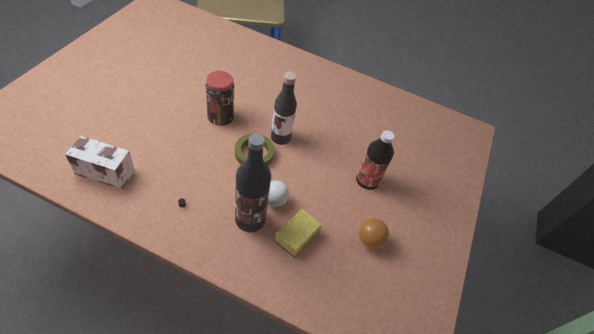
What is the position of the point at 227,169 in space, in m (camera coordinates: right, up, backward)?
(-0.187, -0.006, -1.106)

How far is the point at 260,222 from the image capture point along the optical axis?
38.46 inches

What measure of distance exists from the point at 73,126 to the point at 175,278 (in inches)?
30.55

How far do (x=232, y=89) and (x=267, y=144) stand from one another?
0.583 ft

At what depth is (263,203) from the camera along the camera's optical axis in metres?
0.911

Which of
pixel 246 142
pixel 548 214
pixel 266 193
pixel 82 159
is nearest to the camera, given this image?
pixel 266 193

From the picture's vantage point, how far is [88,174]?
39.92 inches

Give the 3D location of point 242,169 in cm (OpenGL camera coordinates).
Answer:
(-11.2, -0.5, -84.4)

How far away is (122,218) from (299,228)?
424 mm

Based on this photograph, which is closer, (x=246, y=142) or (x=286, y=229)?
(x=286, y=229)

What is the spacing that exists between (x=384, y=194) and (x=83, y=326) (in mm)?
1202

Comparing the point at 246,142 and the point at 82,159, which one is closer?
the point at 82,159

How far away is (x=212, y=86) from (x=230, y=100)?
0.223 feet

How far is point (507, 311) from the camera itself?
5.730 feet

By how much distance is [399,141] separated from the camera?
1257 millimetres

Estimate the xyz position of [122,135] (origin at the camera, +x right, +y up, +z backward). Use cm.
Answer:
(-48.1, 8.7, -112.9)

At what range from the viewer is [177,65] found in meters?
1.335

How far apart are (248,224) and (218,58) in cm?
67.3

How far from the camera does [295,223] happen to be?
98.7 centimetres

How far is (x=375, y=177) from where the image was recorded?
1079mm

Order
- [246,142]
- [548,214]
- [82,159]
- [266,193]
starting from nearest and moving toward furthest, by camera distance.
[266,193] → [82,159] → [246,142] → [548,214]

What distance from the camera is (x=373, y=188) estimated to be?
112.5 cm
